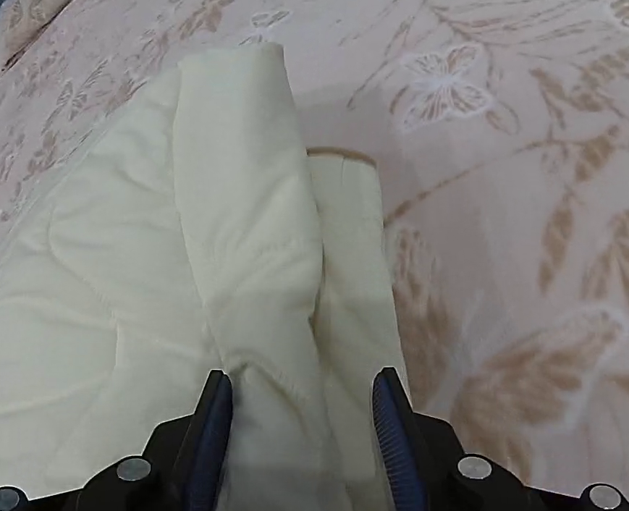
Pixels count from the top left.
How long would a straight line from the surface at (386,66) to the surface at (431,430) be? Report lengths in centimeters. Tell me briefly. The estimated distance from the surface at (431,430) to the surface at (386,66) is 24.1 centimeters.
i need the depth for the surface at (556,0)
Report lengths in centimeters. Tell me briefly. The distance from the camera to the surface at (556,0) is 23.0 centimeters.
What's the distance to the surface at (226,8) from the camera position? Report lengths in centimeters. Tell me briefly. In camera coordinates, the surface at (226,8) has a depth of 43.0 centimeters.
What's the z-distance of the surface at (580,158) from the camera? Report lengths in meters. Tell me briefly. In this image, the depth of the surface at (580,158) is roughly 0.182 meters.
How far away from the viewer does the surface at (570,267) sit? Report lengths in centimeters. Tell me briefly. The distance between the lens and the surface at (570,267) is 16.5 centimeters.
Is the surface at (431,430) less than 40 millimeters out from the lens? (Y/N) N
